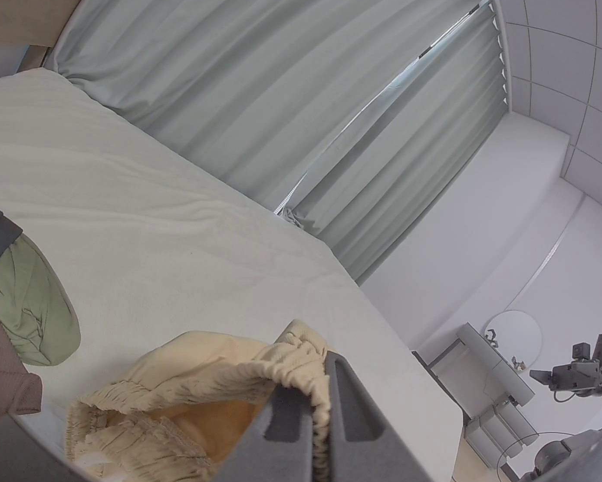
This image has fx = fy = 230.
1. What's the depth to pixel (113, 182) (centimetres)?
43 centimetres
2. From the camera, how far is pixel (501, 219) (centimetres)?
169 centimetres
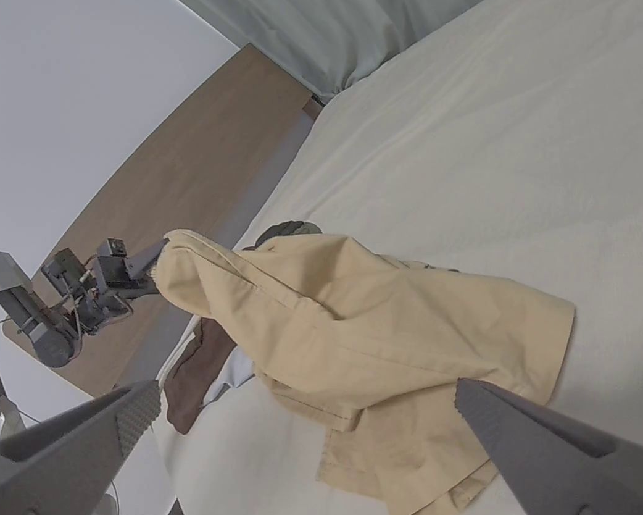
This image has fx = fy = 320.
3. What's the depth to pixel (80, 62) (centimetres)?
90 centimetres
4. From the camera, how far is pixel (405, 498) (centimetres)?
20 centimetres
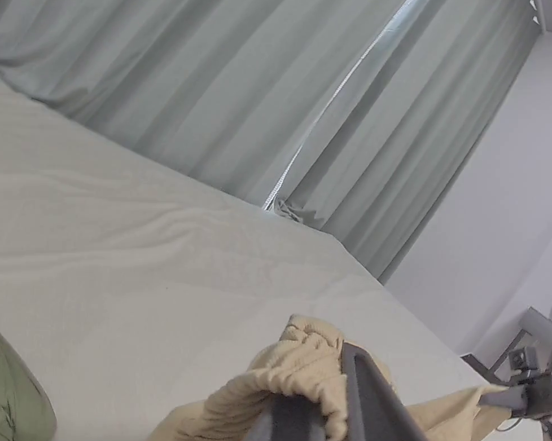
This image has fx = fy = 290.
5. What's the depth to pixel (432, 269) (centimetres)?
205 centimetres
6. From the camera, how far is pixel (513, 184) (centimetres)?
173 centimetres
